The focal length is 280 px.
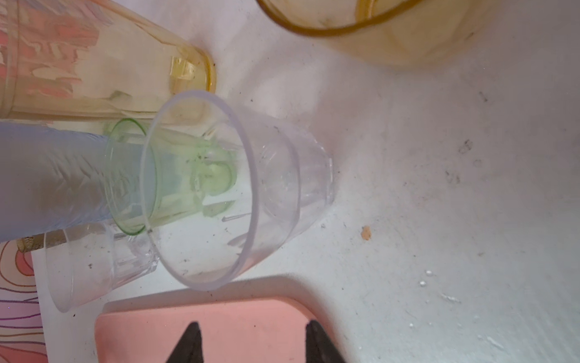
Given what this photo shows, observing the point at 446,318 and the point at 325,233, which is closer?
the point at 446,318

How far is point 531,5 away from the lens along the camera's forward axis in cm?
13.2

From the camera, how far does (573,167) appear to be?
0.422ft

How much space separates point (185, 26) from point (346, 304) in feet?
0.838

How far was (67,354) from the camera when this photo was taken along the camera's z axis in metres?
0.482

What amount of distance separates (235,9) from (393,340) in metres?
0.238

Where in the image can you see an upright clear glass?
(240,187)

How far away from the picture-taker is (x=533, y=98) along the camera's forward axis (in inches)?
5.25

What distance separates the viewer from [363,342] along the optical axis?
0.177 metres

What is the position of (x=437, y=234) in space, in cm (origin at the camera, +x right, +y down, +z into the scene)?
(7.2, 2.5, 15.4)

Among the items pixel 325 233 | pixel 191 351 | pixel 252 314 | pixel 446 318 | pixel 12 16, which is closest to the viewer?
pixel 191 351

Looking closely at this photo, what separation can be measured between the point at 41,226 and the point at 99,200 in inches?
1.64

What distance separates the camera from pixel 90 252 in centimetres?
22.2

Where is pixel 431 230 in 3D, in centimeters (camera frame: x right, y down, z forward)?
(6.9, 2.3, 15.5)

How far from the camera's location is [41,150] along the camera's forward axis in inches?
6.75

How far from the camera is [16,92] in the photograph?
4.73 inches

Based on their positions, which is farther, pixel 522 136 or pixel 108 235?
pixel 108 235

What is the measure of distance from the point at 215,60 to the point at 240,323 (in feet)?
0.678
